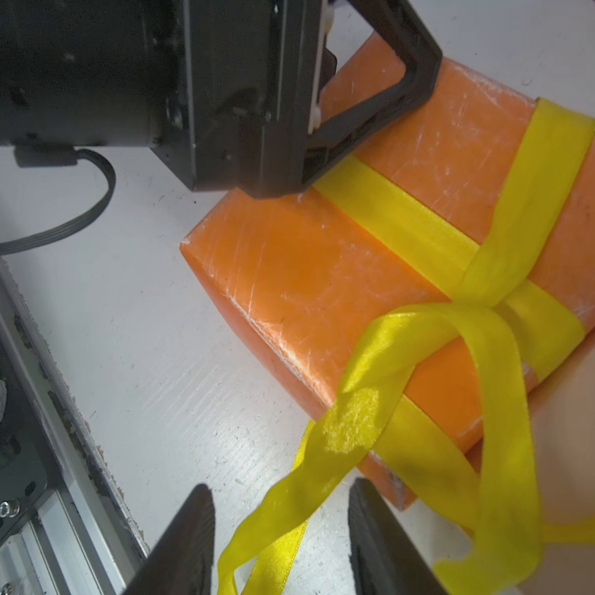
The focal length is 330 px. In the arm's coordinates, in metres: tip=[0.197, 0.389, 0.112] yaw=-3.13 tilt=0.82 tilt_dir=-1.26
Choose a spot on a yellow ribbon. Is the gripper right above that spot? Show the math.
Yellow ribbon: pixel (431, 242)
Going straight down, the gripper lands at: (320, 461)
Offset right in the picture ~ 0.054 m
Offset up in the picture ~ 0.076 m
Picture right, in the arm's axes = (cos(yaw), sin(yaw)) = (cos(-3.13), sin(-3.13)) = (-1.000, -0.012)
Picture up, in the arm's axes = (-sin(yaw), cos(yaw)) = (0.012, -1.000)
Move = offset right * picture right + offset up * picture up = 0.054 * (-1.000, -0.012) + 0.076 * (0.012, -1.000) = (-0.053, -0.077) m
New position = tip + move = (0.197, 0.389) + (-0.053, -0.077) = (0.144, 0.312) m
Distance to move = sqrt((-0.053)**2 + (-0.077)**2) = 0.093 m
Lined up (within 0.02 m)? 0.093 >= 0.02, so no
